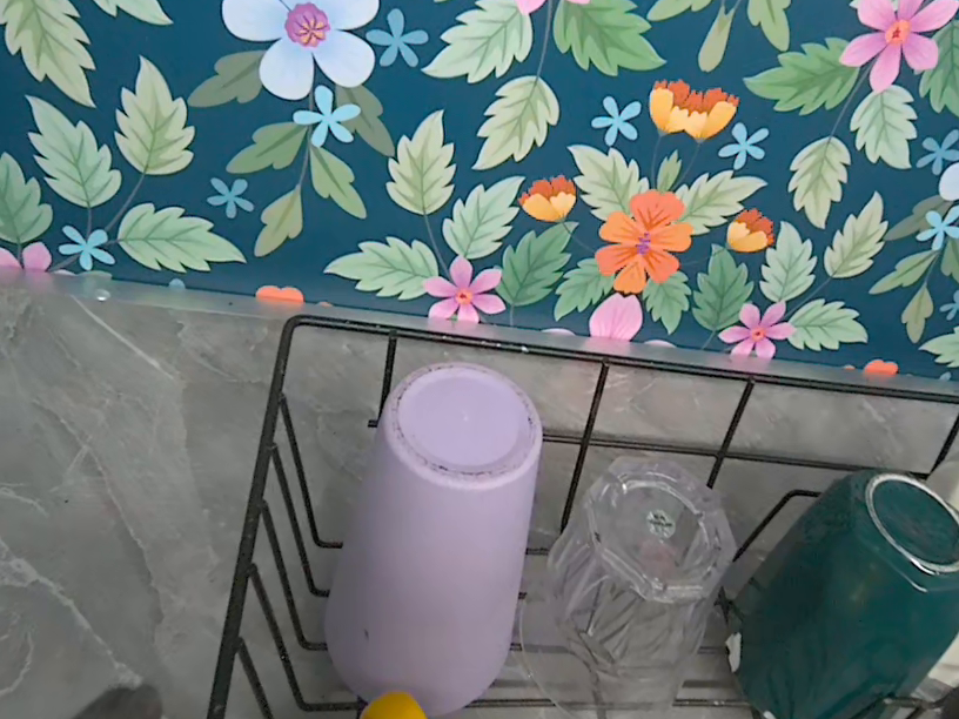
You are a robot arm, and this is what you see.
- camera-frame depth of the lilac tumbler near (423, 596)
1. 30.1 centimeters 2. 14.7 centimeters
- 1
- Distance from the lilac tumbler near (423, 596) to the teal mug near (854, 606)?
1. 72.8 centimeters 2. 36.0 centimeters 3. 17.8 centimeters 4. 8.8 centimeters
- 3
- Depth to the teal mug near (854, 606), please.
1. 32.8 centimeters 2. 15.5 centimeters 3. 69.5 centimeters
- 1
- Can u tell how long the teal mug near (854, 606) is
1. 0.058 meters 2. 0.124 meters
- 2
